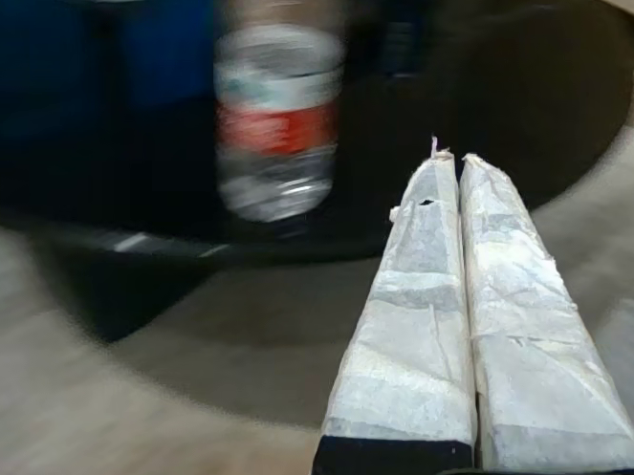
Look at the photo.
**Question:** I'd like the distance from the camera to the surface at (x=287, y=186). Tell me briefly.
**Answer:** The depth of the surface at (x=287, y=186) is 436 millimeters.

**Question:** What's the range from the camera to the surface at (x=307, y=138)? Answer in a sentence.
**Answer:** Measured from the camera, the surface at (x=307, y=138) is 409 millimeters away.

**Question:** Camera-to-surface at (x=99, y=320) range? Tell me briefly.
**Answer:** The camera depth at the surface at (x=99, y=320) is 848 millimeters.

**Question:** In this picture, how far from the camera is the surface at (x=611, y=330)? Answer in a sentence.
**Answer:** The camera sees the surface at (x=611, y=330) at a depth of 955 millimeters.

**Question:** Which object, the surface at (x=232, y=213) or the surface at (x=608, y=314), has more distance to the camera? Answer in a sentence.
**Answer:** From the camera's viewpoint, the farther of the surface at (x=232, y=213) and the surface at (x=608, y=314) is the surface at (x=608, y=314).

